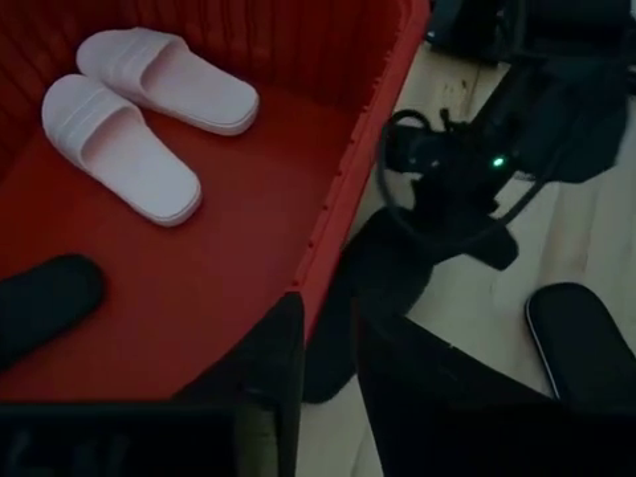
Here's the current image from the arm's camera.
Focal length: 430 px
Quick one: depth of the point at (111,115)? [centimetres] Around 50 centimetres.
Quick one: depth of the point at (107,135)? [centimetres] Around 50 centimetres.
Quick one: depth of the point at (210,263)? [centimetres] Around 51 centimetres.
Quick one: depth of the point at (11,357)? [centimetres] Around 43 centimetres.
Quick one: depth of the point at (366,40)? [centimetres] Around 46 centimetres.
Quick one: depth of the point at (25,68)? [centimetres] Around 49 centimetres.
